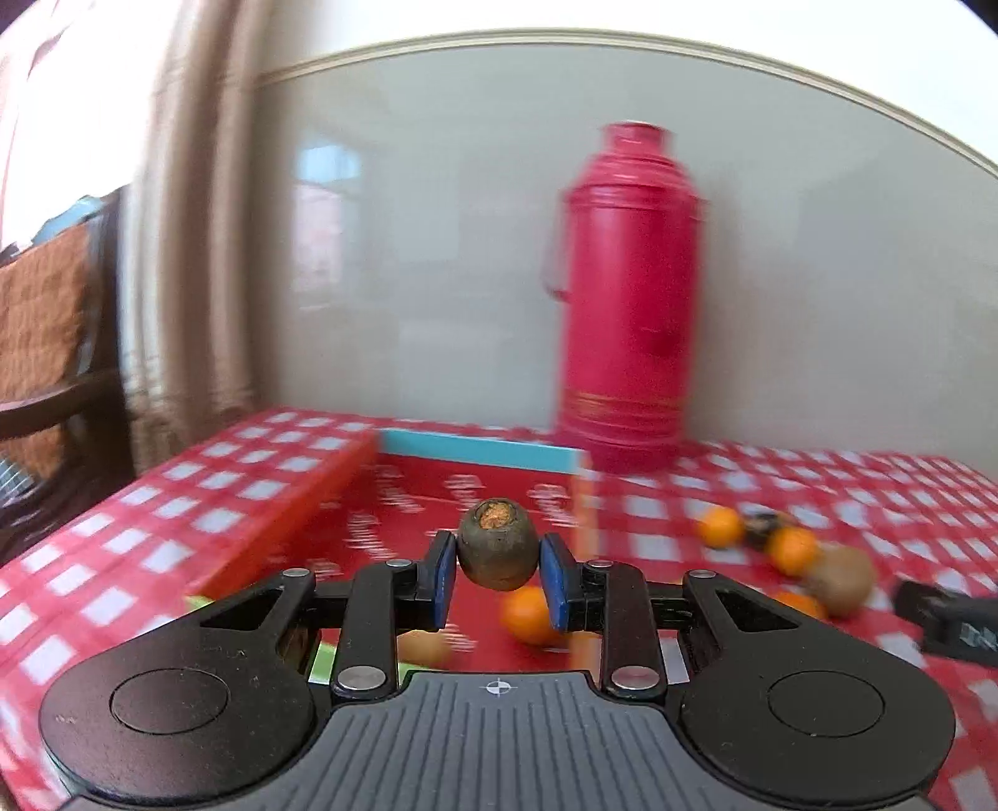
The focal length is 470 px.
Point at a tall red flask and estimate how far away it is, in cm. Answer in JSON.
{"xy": [632, 223], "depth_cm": 38.9}
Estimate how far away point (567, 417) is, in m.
0.485
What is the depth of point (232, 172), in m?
0.514
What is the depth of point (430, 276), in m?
0.591
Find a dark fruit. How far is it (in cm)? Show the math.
Location: (497, 536)
Endpoints: (498, 498), (498, 590)
Apparent size = 590 - 498 = 92 px
Real size ≈ 2.6 cm
Depth = focal length · real size / apparent size = 470 · 2.6 / 92 = 13.3 cm
